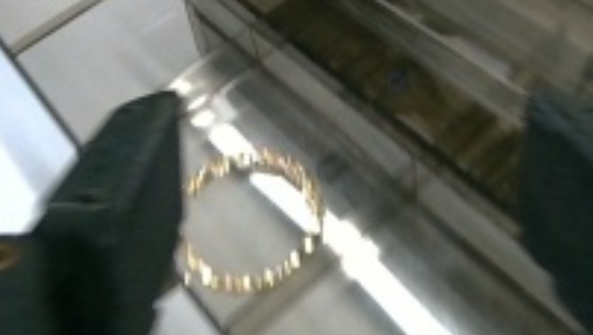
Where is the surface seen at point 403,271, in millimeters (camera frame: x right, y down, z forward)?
(41, 39, 250)

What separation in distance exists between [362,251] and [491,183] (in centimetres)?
9.2

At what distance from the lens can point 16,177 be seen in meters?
0.291

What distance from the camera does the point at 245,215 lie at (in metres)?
0.264

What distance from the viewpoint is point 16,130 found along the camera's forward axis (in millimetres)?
306

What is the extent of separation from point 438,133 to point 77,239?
0.127 metres

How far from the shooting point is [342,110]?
199 mm

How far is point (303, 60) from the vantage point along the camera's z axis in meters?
0.203

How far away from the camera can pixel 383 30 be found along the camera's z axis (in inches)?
7.03

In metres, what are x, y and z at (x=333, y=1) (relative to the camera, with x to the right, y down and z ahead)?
(0.011, -0.049, 0.185)

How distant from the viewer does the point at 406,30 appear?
0.569ft

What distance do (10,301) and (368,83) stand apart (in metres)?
0.145

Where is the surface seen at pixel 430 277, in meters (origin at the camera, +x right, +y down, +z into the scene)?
(0.050, 0.041, 0.247)

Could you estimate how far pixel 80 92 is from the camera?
31.6 cm

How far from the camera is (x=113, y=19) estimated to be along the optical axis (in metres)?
0.255
